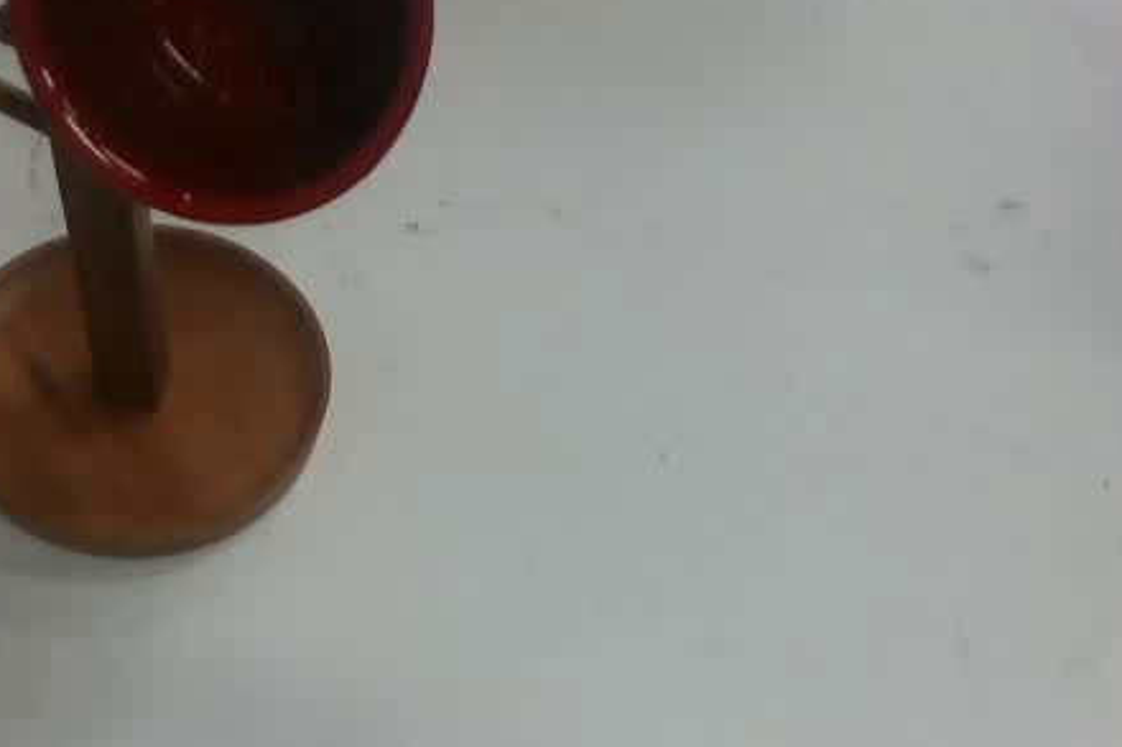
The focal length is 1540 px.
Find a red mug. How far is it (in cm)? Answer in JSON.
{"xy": [233, 82], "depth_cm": 43.7}
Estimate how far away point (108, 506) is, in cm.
55.8
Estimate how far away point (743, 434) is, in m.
0.613
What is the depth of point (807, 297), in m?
0.653
